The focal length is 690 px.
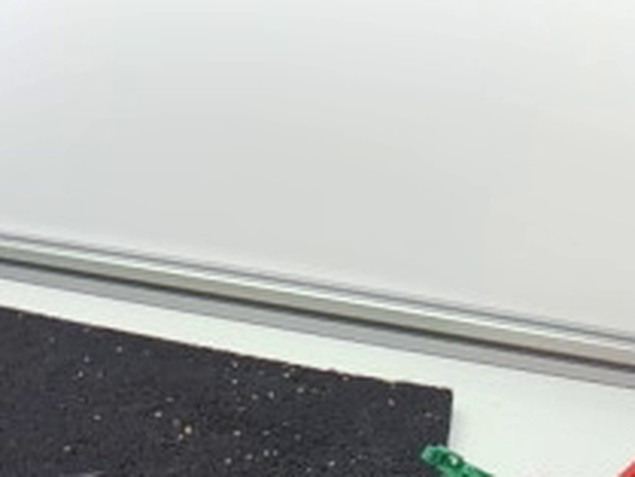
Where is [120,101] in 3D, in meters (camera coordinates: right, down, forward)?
(-0.189, -0.134, 0.640)

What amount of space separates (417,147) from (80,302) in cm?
34.9

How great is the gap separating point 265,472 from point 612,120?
1.328 feet

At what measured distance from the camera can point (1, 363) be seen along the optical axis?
49.7 cm

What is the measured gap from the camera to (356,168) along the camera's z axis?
614mm

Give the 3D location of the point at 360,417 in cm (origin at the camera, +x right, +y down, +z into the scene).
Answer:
(3.0, 12.6, 47.3)

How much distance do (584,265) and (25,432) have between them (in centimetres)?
48.3

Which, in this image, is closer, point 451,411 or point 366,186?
point 451,411

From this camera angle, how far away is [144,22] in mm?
611

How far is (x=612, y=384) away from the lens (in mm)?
573

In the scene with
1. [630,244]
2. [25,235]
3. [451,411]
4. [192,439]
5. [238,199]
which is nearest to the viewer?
[192,439]

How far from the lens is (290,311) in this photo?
2.060 feet

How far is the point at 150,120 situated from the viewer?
0.640 metres

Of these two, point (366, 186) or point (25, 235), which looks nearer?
point (366, 186)

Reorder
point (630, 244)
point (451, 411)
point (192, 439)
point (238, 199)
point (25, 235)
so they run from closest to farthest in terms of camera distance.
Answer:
point (192, 439), point (451, 411), point (630, 244), point (238, 199), point (25, 235)

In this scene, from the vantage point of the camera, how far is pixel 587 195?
0.575m

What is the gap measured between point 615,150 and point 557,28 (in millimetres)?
116

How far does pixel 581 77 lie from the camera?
1.796 ft

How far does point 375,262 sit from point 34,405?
330 millimetres

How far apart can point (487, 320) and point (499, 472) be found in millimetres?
180

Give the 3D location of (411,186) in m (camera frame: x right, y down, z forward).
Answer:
(0.083, -0.046, 0.608)

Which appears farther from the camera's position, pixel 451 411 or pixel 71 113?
pixel 71 113

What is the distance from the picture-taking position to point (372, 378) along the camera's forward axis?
526mm
